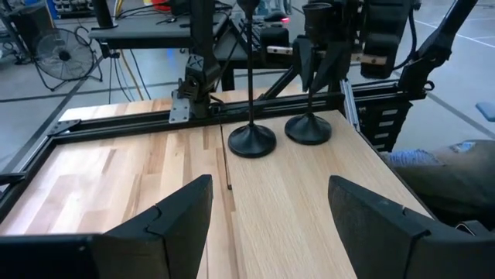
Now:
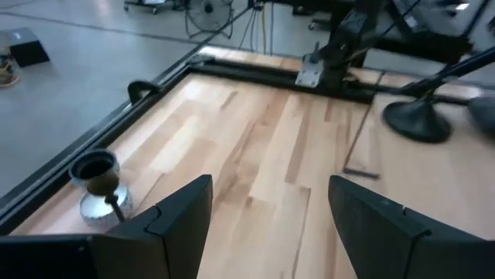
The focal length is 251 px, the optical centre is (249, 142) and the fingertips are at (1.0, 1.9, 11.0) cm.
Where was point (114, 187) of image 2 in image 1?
out of view
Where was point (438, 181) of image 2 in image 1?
[270, 186]
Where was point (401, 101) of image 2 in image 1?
[240, 128]
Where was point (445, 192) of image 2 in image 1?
[275, 193]
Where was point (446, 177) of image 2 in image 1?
[275, 181]
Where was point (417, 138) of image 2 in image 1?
[252, 156]
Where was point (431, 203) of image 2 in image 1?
[267, 205]
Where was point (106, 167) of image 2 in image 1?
out of view
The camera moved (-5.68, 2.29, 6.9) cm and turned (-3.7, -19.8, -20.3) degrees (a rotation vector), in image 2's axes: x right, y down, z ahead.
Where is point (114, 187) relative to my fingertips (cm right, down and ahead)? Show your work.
Match in image 1: out of view, so can't triangulate
Depth by eye ≈ 20.5 cm
Right of the camera ≈ -11.2 cm
Down from the camera ≈ 3.8 cm
Offset = (right, down, depth) − fingertips = (-11.2, 3.8, 20.5) − (1.0, 1.9, 11.0) = (-12.2, 1.9, 9.5) cm
Between the fingers? no
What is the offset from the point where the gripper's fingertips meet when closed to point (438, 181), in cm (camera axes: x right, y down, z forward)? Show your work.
Match in image 1: (270, 186)
Lens distortion: small
With the camera's turn undone = (270, 186) rotated by (3.7, 19.8, 20.3) degrees = (345, 193)
Parallax in x = 345 − 438 = -93 px
Pixels from centre = 345 − 249 = 96 px
Depth = (focal length × move right − pixels from centre × move ahead) ÷ parallax = (251 × (-5.68) − 96 × 6.9) ÷ (-93) = (-1425.68 − 662.4) ÷ (-93) = -2088.08 ÷ (-93) = 22.5 cm
Right of the camera ≈ 17.2 cm
Down from the camera ≈ 3.6 cm
Offset = (right, down, depth) − fingertips = (17.2, 3.6, 22.5) − (1.0, 1.9, 11.0) = (16.2, 1.7, 11.5) cm
Between the fingers? no
